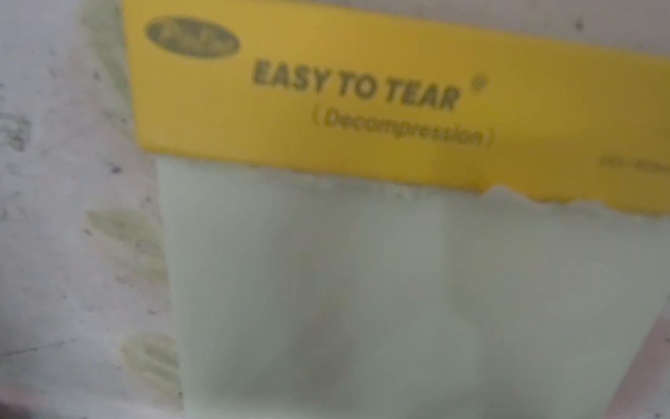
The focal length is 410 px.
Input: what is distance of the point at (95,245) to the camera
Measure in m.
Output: Approximately 0.090 m.
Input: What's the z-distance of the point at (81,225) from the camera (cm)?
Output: Approximately 8.8 cm.
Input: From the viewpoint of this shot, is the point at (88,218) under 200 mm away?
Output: Yep.
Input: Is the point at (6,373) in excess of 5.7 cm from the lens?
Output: Yep.
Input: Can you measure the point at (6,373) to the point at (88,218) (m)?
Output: Approximately 0.052 m.
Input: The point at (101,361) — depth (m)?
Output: Approximately 0.102 m.
